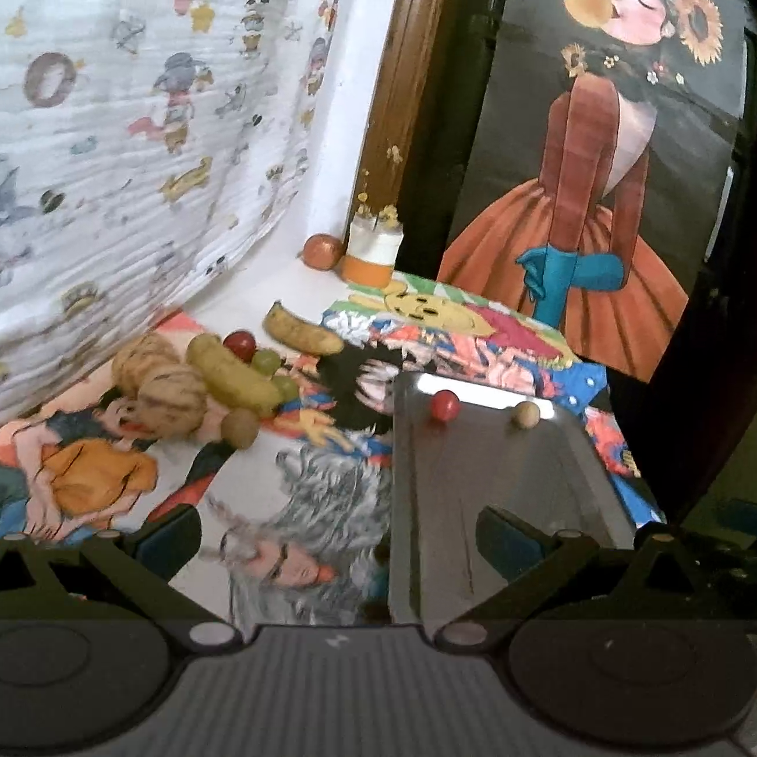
Suppose the orange-banded jar slid a tiny bit left within the picture. Would its on-screen distance from the brown ball grow?

No.

After a top-bottom mirror of this image, would the part of the hanging printed cloth at (43, 204) sit in the left or right half?

Left.

Assuming identical actual sizes, which would cover more pixels: the orange-banded jar or the brown ball?

The brown ball.

Which side of the frame, right or left, would you cut away to lose the brown ball while keeping the orange-banded jar?

Left.

To stretch a string straight from the camera to one object, which needs the shorter string, the brown ball or the orange-banded jar?

The brown ball.

Which half of the picture would contain the part of the hanging printed cloth at (43, 204), right or left, after a flip that keeps the left and right edges where they are?

Left.

